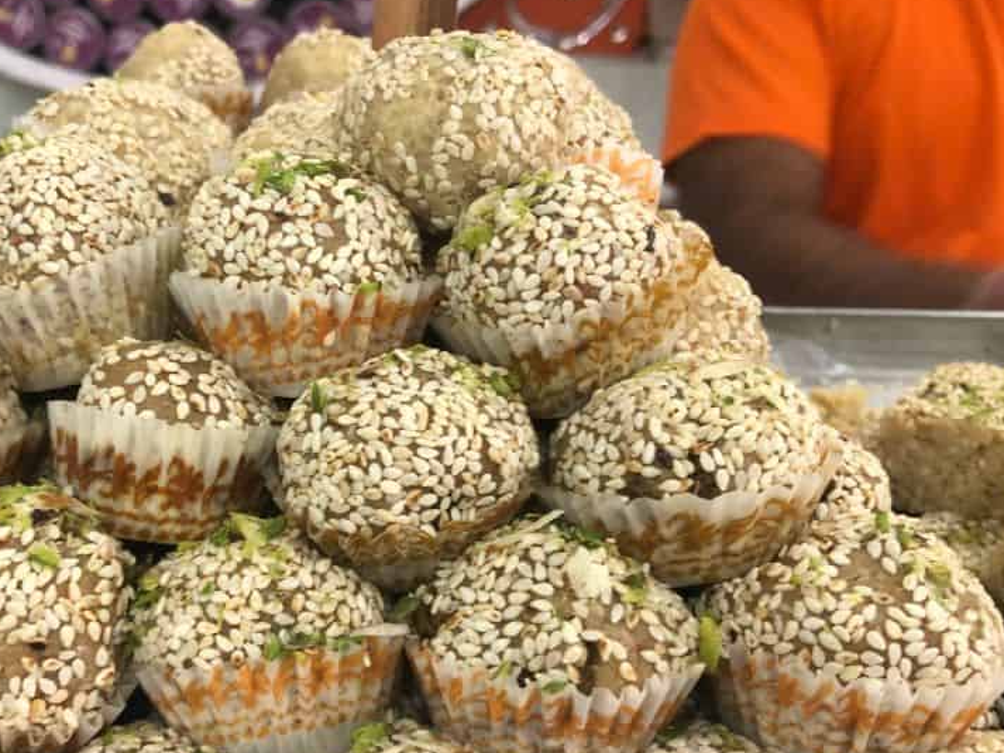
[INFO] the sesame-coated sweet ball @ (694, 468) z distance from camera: 29.9 cm
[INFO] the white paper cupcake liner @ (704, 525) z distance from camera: 30.2 cm
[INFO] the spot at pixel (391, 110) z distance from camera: 32.5 cm
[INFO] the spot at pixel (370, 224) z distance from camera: 31.8 cm
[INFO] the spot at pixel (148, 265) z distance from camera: 33.1 cm
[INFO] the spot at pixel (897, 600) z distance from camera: 29.7 cm
